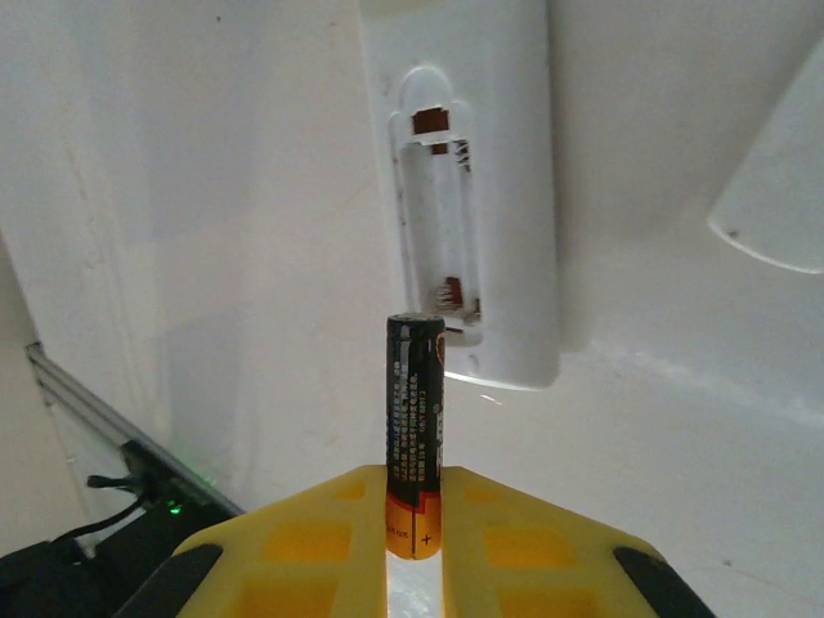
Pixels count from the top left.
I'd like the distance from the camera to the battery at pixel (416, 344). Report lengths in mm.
84 mm.
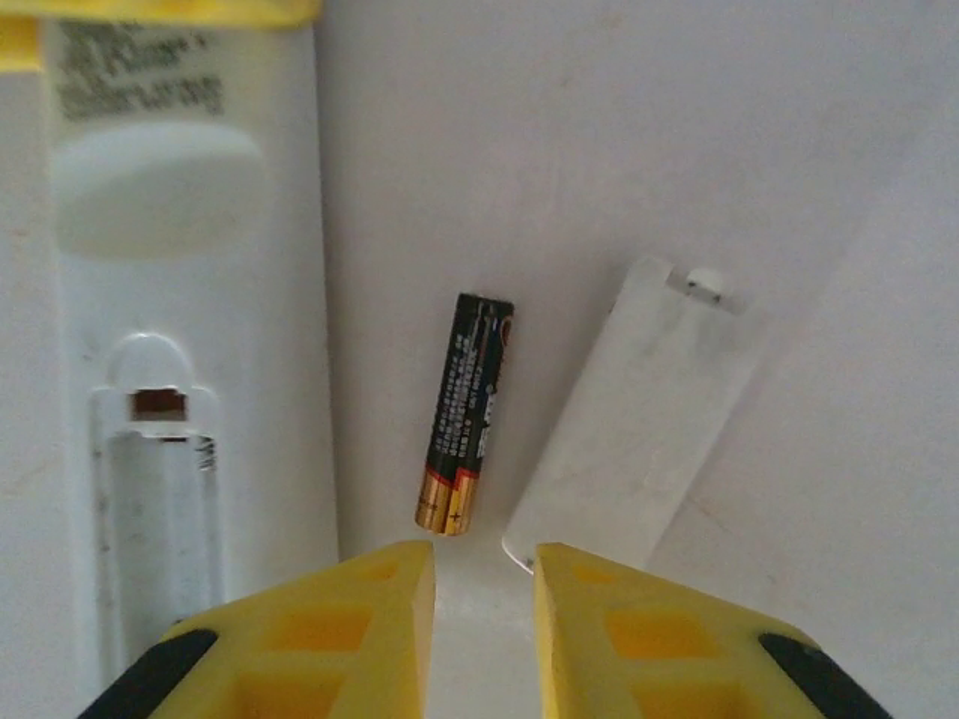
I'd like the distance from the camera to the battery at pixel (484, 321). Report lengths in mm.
102 mm.
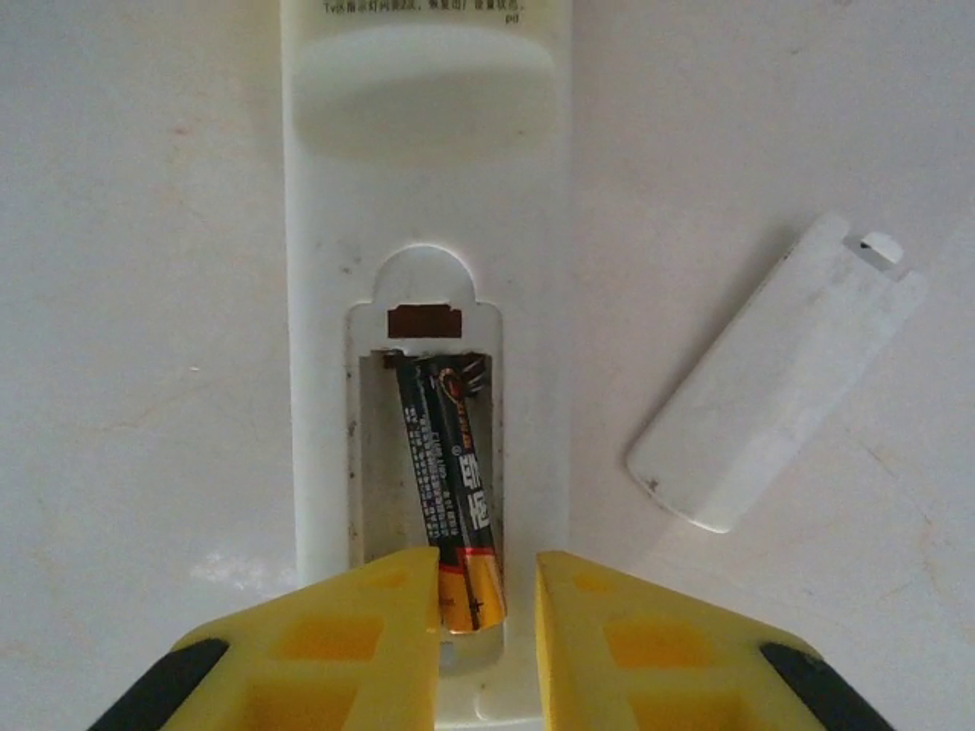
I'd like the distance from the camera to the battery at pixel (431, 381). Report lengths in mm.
94 mm.
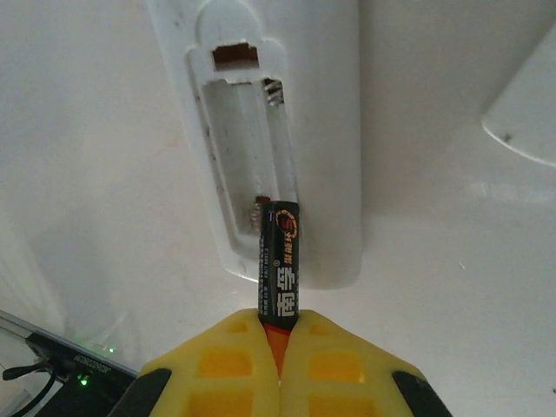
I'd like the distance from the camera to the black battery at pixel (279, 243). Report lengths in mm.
83 mm.
